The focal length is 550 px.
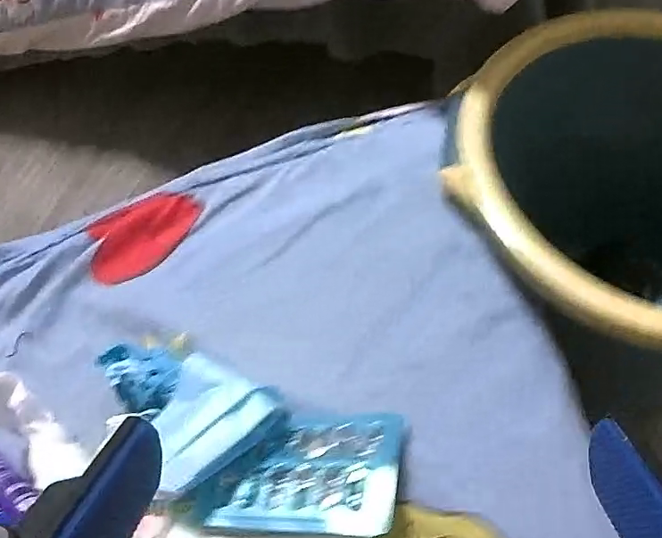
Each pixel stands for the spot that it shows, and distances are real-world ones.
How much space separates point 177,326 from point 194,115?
56.9cm

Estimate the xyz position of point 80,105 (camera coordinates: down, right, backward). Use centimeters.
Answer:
(-31.0, -48.3, -94.2)

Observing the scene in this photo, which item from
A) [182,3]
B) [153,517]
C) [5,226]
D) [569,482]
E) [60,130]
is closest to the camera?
[569,482]

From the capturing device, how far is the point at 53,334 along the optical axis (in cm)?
35.6

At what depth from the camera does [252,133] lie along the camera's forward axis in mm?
752

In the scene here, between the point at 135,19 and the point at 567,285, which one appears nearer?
the point at 567,285

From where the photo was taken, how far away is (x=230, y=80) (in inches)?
32.72

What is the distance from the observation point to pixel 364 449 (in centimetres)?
24.1

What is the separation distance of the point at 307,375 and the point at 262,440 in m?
0.044

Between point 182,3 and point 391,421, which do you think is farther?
point 182,3

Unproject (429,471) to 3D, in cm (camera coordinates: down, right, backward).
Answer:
(9.5, 4.5, -24.3)

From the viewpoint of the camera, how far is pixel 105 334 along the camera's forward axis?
342 mm

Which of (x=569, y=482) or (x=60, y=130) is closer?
(x=569, y=482)

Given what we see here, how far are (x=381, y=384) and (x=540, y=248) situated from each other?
0.344 feet

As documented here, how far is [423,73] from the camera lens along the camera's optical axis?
28.46 inches

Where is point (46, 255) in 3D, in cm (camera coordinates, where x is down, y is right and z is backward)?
(-1.1, -21.8, -38.1)

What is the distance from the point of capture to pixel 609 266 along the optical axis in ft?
1.480

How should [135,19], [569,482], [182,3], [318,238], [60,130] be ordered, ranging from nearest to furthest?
[569,482], [318,238], [182,3], [135,19], [60,130]

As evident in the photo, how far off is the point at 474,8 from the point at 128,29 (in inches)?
16.30

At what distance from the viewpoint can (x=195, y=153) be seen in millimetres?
766

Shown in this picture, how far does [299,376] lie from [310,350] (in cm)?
1.6

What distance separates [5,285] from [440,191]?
0.340m

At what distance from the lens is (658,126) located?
0.377 metres
